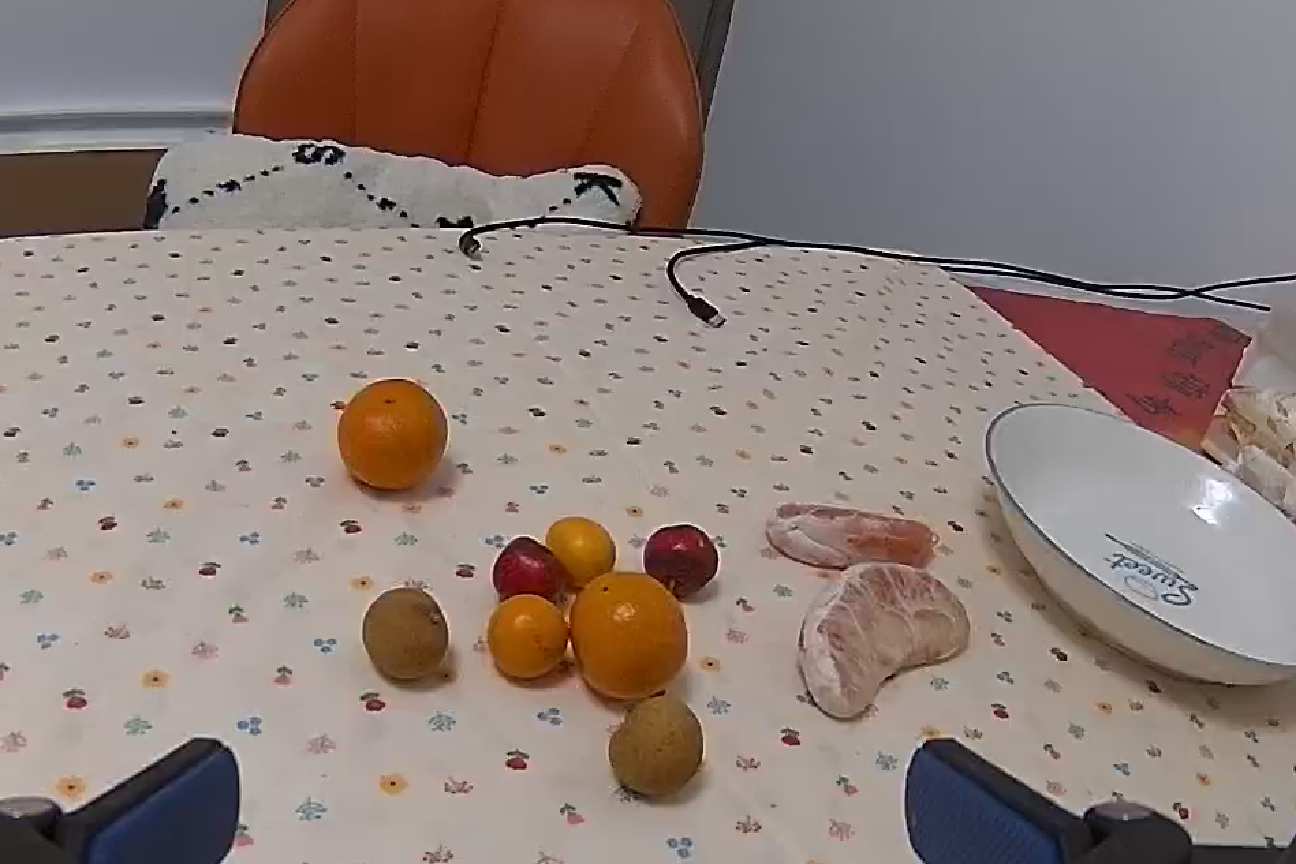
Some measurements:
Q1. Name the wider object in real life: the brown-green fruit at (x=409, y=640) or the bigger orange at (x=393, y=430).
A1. the bigger orange

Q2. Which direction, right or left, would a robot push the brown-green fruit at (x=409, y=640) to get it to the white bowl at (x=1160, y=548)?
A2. right

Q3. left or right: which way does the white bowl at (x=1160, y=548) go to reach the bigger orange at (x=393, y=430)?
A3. left

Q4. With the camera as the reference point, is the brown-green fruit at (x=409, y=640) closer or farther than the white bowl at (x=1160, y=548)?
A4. closer

